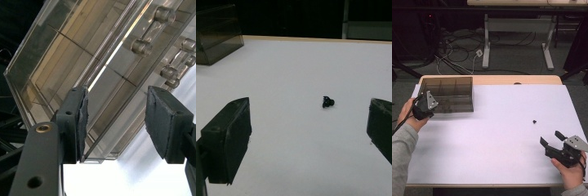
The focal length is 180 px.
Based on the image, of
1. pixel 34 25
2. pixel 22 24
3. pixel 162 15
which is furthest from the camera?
pixel 22 24

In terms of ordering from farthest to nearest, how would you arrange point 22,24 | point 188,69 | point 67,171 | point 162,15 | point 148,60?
point 22,24, point 67,171, point 188,69, point 148,60, point 162,15

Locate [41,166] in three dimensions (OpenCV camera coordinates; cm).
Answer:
(-1.7, 2.0, 5.3)

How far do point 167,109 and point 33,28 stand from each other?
0.177 meters

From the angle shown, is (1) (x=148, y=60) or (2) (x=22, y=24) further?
(2) (x=22, y=24)

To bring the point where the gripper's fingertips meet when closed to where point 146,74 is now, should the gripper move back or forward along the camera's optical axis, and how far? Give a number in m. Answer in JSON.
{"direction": "forward", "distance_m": 0.032}

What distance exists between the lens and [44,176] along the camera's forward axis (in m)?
0.049

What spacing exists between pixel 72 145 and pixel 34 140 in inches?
0.66

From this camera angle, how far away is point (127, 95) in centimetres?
14.7

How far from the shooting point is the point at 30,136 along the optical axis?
6.7cm

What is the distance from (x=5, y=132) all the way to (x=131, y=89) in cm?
120.0

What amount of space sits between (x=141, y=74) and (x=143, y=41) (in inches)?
1.22

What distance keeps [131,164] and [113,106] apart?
8.2 cm

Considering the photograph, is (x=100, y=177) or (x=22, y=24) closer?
(x=100, y=177)

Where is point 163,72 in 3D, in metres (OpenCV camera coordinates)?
(0.056, -0.021, 0.147)

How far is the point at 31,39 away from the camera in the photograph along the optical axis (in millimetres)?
200

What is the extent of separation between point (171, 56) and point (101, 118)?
7.8 centimetres

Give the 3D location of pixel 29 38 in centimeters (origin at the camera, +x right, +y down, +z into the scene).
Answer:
(-7.5, -6.6, 19.9)

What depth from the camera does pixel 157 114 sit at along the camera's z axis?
88mm

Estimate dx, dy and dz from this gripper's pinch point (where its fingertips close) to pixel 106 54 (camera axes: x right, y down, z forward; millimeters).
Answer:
(-9, -36, 2)

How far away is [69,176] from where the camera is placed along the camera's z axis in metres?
0.237

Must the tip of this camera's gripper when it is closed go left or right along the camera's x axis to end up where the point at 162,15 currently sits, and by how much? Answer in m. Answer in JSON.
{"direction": "right", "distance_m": 0.028}

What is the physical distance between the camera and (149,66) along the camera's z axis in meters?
0.141

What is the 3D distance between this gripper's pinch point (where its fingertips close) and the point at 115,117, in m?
0.035

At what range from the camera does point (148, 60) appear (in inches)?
5.37

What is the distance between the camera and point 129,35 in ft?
0.380

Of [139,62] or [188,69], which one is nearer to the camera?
[139,62]
